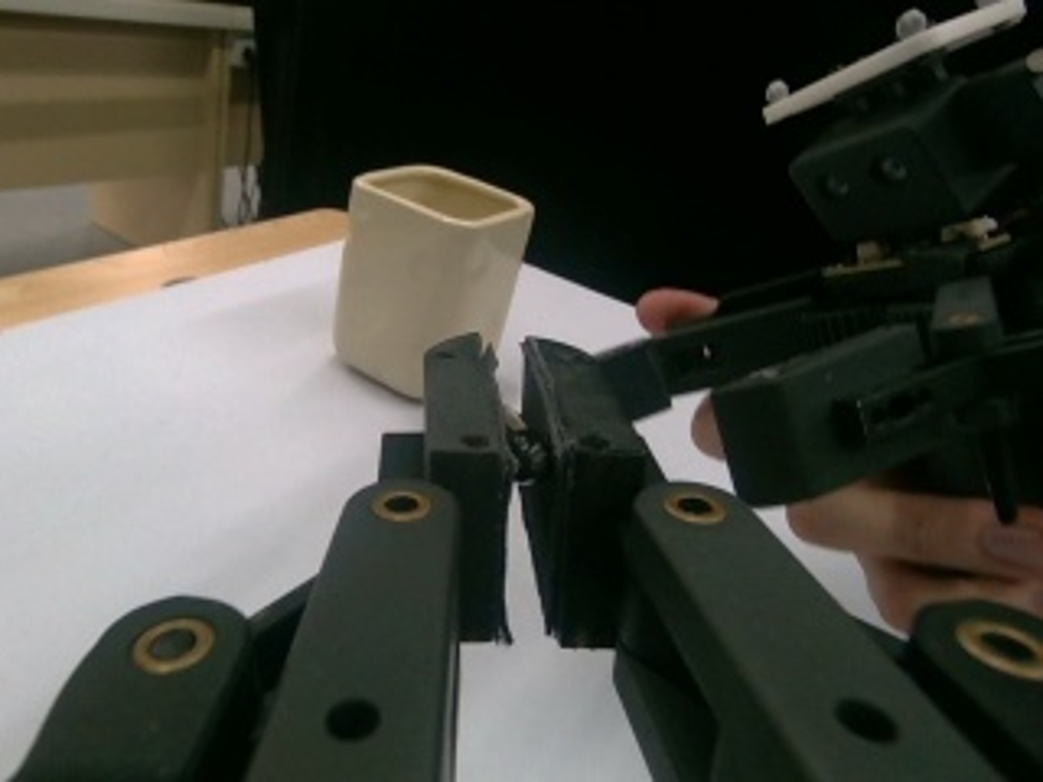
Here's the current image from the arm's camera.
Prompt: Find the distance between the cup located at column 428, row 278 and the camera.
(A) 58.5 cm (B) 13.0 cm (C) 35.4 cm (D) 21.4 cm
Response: (C) 35.4 cm

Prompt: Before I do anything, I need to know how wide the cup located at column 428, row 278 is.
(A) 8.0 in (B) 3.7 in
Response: (B) 3.7 in

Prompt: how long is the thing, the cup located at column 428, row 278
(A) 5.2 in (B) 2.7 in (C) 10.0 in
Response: (A) 5.2 in

